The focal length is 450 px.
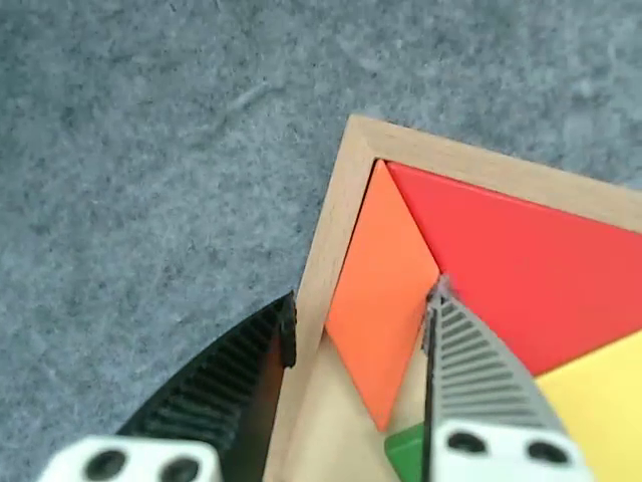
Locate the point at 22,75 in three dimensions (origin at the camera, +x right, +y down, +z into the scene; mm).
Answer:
(-93, -51, 141)

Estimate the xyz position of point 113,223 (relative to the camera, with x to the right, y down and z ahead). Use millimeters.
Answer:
(-64, -5, 140)

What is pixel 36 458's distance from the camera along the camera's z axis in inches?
5.99

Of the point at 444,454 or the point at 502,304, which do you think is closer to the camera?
the point at 444,454

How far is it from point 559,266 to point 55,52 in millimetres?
158

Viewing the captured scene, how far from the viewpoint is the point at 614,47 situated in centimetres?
11.8

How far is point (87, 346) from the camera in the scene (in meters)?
0.145

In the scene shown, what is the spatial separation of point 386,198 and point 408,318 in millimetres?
33

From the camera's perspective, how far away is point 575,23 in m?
0.118

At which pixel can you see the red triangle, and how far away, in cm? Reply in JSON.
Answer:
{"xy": [512, 272], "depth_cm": 11.8}

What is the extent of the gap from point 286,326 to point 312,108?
0.203 ft

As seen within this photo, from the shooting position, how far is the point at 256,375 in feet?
0.319

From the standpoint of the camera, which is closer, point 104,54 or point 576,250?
point 576,250

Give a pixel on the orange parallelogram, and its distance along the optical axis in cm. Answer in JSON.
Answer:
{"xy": [381, 295], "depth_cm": 12.5}

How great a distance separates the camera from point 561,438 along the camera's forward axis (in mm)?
74

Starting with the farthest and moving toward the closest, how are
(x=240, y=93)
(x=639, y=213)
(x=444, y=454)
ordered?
1. (x=240, y=93)
2. (x=639, y=213)
3. (x=444, y=454)

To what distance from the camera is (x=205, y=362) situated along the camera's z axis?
0.321 feet

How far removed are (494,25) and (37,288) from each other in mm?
156

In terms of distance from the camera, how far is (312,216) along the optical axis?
13.3 cm
